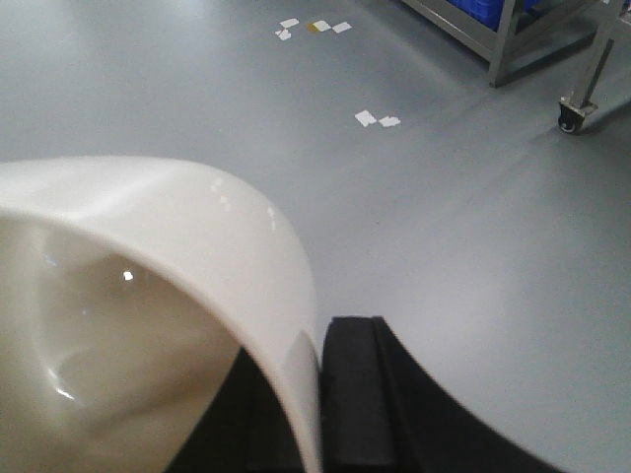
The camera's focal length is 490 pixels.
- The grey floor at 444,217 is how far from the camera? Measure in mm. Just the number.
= 1297
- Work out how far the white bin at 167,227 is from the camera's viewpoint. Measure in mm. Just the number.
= 113
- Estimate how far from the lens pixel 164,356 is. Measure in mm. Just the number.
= 176
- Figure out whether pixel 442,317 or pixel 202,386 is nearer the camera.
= pixel 202,386
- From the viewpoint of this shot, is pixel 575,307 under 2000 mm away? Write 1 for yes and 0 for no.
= 1
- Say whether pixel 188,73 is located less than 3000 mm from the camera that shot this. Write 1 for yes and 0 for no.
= 1
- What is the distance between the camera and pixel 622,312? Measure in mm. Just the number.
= 1087
